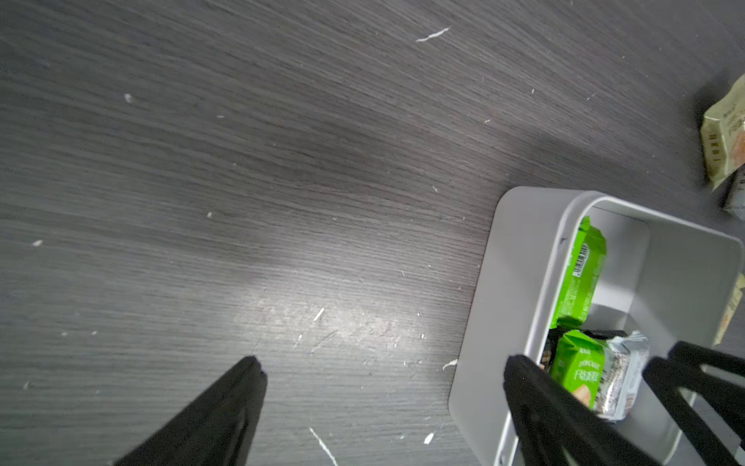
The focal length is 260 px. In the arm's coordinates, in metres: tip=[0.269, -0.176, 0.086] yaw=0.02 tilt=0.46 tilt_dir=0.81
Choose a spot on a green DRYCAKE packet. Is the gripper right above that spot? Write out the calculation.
Green DRYCAKE packet: pixel (580, 353)
Spot straight below the gripper: (337, 296)
Gap right in the picture ≈ 0.175 m
Gap up in the picture ≈ -0.054 m
Picture right, in the arm's axes = (cos(yaw), sin(yaw)) = (cos(0.02), sin(0.02)) = (1.000, 0.020)
Picture up, in the arm's axes = (-sin(yaw), cos(yaw)) = (-0.020, 1.000)
Move = gap right × picture right + gap up × picture up = 0.175 × (1.000, 0.020) + (-0.054) × (-0.020, 1.000) = (0.176, -0.051) m
Target = tip + move = (0.269, -0.176) + (0.176, -0.051) = (0.445, -0.227) m
Length of the move = √(0.176² + (-0.051)²) = 0.183 m
Lined up (within 0.02 m)? 0.183 ≥ 0.02, so no
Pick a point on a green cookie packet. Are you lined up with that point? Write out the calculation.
Green cookie packet: pixel (588, 249)
Spot straight below the gripper: (337, 296)
Gap right in the picture ≈ 0.187 m
Gap up in the picture ≈ 0.017 m
Picture right, in the arm's axes = (cos(yaw), sin(yaw)) = (cos(0.02), sin(0.02)) = (1.000, 0.020)
Picture up, in the arm's axes = (-sin(yaw), cos(yaw)) = (-0.020, 1.000)
Move = gap right × picture right + gap up × picture up = 0.187 × (1.000, 0.020) + 0.017 × (-0.020, 1.000) = (0.187, 0.021) m
Target = tip + move = (0.269, -0.176) + (0.187, 0.021) = (0.456, -0.155) m
Length of the move = √(0.187² + 0.021²) = 0.188 m
Lined up (within 0.02 m)? 0.188 ≥ 0.02, so no
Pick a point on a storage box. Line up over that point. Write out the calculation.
Storage box: pixel (673, 264)
Spot straight below the gripper: (337, 296)
Gap right in the picture ≈ 0.284 m
Gap up in the picture ≈ -0.002 m
Picture right, in the arm's axes = (cos(yaw), sin(yaw)) = (cos(0.02), sin(0.02)) = (1.000, 0.020)
Picture up, in the arm's axes = (-sin(yaw), cos(yaw)) = (-0.020, 1.000)
Move = gap right × picture right + gap up × picture up = 0.284 × (1.000, 0.020) + (-0.002) × (-0.020, 1.000) = (0.284, 0.004) m
Target = tip + move = (0.269, -0.176) + (0.284, 0.004) = (0.553, -0.172) m
Length of the move = √(0.284² + 0.004²) = 0.284 m
Lined up before the move (within 0.02 m)? 0.284 ≥ 0.02, so no
